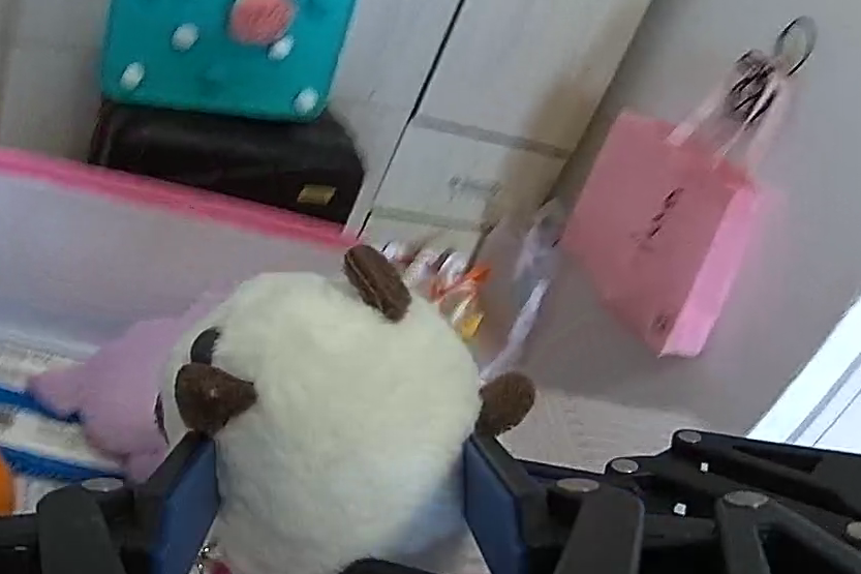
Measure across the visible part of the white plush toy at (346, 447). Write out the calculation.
Physical size ≈ 6.7 cm
Edges: (200, 322), (448, 534)
Apparent size = √((448 - 200)² + (534 - 322)²) = 326 px
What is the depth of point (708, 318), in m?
0.956
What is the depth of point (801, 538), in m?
0.078
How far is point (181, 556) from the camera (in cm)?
11.1
